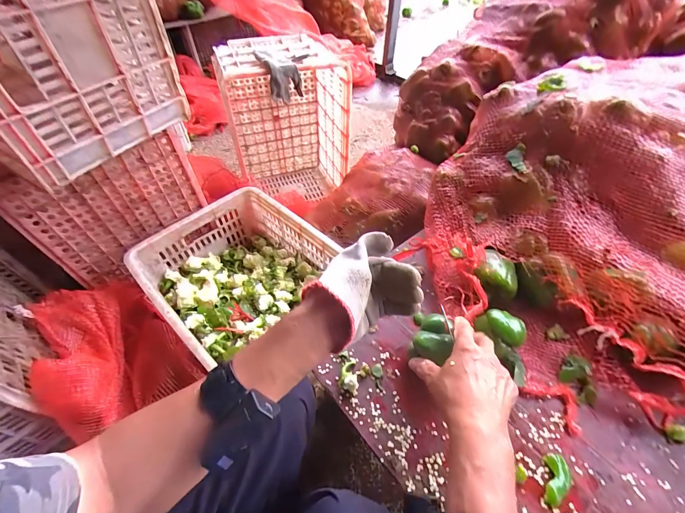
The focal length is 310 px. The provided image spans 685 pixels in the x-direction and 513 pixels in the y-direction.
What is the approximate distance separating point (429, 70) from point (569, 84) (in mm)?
391

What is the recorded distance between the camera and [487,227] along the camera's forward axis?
55.5cm

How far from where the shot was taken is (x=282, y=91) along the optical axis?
834mm

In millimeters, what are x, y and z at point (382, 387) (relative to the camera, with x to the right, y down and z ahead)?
(58, 190, 451)

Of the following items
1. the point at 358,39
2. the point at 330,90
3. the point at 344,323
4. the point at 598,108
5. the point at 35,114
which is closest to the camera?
the point at 344,323

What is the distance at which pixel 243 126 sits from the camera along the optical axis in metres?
1.14

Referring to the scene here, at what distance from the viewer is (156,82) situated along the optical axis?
58.6 centimetres

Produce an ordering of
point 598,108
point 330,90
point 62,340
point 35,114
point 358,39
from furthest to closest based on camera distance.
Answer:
point 358,39 > point 330,90 > point 62,340 > point 598,108 > point 35,114

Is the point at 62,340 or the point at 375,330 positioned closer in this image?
the point at 375,330

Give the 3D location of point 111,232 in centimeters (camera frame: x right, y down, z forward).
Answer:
(-53.8, -5.7, 72.6)

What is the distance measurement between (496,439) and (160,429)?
313 mm

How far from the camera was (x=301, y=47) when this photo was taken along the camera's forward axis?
0.93 m

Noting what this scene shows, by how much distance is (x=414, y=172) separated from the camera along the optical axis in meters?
0.80

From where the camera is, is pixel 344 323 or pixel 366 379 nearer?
pixel 344 323

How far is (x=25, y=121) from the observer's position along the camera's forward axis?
420 mm

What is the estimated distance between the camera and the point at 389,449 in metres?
0.40

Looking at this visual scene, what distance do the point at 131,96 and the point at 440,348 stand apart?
25.22 inches

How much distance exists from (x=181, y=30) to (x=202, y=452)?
2.18 meters

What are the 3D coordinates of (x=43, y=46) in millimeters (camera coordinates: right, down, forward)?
(-395, -277, 411)

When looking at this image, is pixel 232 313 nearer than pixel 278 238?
Yes

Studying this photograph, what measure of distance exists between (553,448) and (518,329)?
0.495 feet

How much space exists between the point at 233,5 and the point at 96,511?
2172mm

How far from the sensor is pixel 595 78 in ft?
1.92
